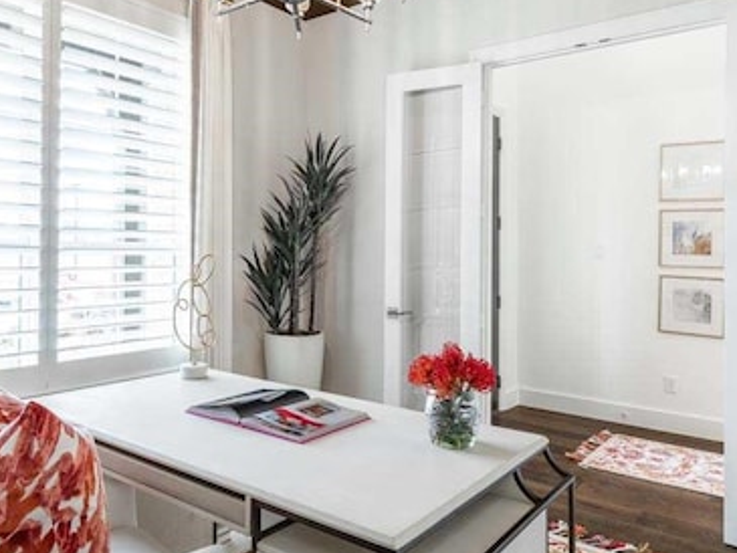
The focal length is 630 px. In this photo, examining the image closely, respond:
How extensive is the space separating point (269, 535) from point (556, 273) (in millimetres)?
4138

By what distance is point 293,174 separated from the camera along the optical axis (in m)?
4.29

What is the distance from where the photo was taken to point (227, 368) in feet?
12.5

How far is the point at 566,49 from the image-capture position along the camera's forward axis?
11.0 feet

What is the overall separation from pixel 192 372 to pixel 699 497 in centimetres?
269

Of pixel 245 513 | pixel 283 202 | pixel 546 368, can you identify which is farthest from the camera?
pixel 546 368

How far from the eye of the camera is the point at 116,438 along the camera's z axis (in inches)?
69.2

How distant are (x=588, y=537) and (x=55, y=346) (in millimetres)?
2640

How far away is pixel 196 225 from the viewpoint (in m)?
3.54

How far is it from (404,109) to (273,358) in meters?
1.74

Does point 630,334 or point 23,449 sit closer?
point 23,449

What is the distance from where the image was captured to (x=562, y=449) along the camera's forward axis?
4228 millimetres

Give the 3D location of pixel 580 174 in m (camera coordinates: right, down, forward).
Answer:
(1.65, -0.81, 5.01)

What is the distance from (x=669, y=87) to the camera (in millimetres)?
4561

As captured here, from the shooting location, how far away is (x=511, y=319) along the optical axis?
17.4ft

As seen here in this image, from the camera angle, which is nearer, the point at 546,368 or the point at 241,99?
the point at 241,99

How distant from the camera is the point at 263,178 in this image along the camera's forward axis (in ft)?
13.5

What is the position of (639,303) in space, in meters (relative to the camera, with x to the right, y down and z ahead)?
(1.98, 0.19, 4.77)

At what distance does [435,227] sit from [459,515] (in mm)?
2440

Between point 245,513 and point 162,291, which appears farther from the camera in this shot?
point 162,291

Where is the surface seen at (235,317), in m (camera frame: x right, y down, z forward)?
(-0.86, 0.26, 4.05)

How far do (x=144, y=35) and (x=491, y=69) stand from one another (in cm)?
197

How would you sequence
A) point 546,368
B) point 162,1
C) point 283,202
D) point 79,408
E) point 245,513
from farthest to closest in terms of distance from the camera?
point 546,368, point 283,202, point 162,1, point 79,408, point 245,513
